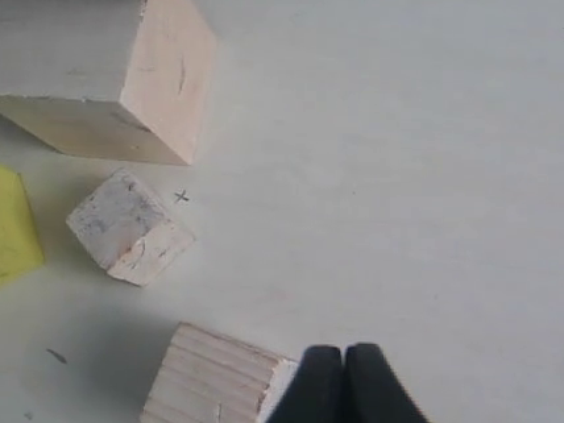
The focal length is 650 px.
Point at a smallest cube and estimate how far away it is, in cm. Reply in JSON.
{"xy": [121, 224], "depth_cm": 31.8}
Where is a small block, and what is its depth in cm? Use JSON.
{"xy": [219, 389], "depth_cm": 27.7}
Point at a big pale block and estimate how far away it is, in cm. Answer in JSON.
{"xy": [95, 61], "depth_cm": 29.7}
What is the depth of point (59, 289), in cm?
36.0
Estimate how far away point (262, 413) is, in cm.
27.4
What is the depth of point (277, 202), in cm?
35.0
